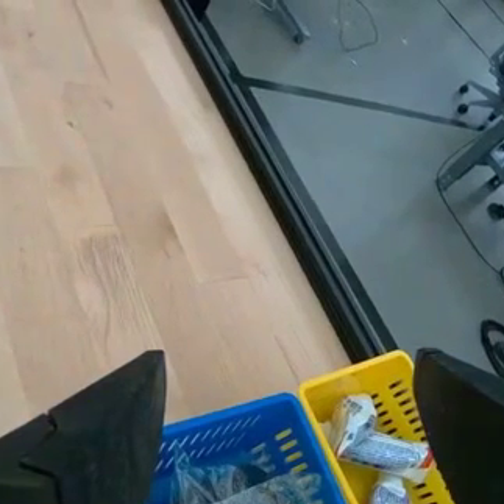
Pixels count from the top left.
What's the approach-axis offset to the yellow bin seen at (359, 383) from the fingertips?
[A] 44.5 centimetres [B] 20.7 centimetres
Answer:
[B]
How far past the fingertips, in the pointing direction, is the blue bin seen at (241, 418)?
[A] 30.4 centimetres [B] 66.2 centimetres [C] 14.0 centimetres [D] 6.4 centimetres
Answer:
[C]
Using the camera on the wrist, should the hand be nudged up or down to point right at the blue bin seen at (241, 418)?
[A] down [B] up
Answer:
[A]
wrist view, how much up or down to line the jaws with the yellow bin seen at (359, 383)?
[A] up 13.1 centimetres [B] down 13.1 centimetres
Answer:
[B]
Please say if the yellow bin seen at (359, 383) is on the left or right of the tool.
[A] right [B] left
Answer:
[A]
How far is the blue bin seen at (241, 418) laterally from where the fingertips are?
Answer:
left 1.0 centimetres
